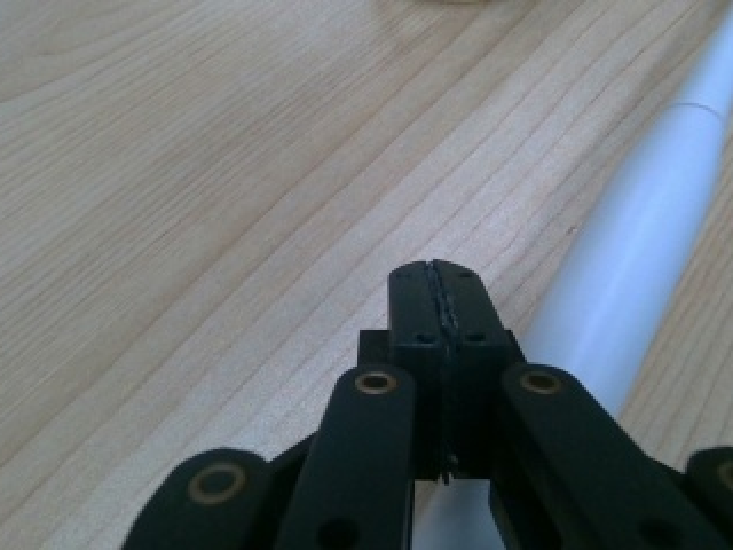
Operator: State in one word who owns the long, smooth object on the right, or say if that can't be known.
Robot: Unknown
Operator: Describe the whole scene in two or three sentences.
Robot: A black gripper with its fingers closed reaches in from the bottom of the view over a light wood-grain surface. A long, smooth, pale bluish-white object with a seam near its upper end lies diagonally on the right. A sliver of a tan object shows at the top edge.
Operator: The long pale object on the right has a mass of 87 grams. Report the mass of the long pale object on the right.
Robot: Its mass is 87 grams.
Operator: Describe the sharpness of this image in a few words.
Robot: Somewhat soft and slightly blurry.
Operator: Could you estimate how far point (x=566, y=53) is from the camera?
Robot: 15.0 cm
Operator: What's the depth of the white handle near (x=635, y=246) in this frame?
Robot: 10.9 cm
Operator: Ranking point (x=10, y=248) and point (x=10, y=475) by distance from the camera, which comes out farther?
Robot: point (x=10, y=248)
